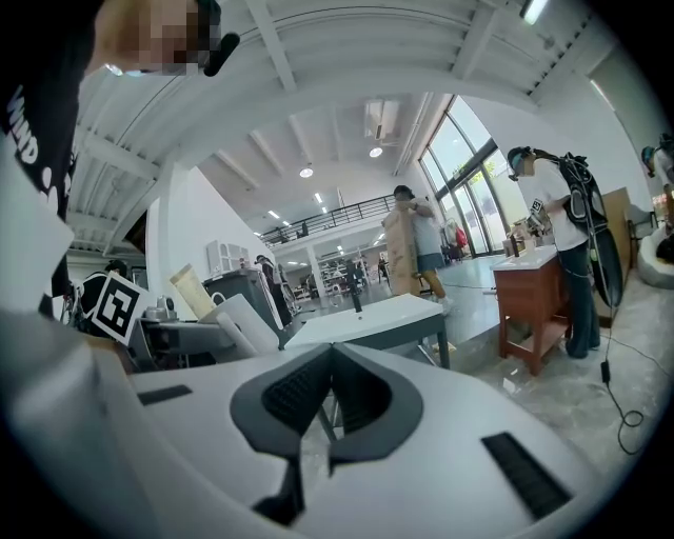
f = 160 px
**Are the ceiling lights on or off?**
The ceiling lights are on.

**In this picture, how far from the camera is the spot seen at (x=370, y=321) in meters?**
0.70 meters

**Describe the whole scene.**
A wide fisheye view shows a bright, high-ceilinged workshop with white walls, tables and a railed upper level. Several people are around the room, including one carrying a tall brown item and one wearing a backpack-like rig at a reddish-brown table. A dark two-part gripper is in the foreground.

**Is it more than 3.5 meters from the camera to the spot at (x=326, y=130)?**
yes

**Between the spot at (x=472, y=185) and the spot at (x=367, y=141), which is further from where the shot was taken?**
the spot at (x=367, y=141)

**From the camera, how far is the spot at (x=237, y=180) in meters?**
5.65 meters

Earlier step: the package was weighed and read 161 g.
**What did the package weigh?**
161 g

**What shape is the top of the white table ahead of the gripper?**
Flat and four-sided

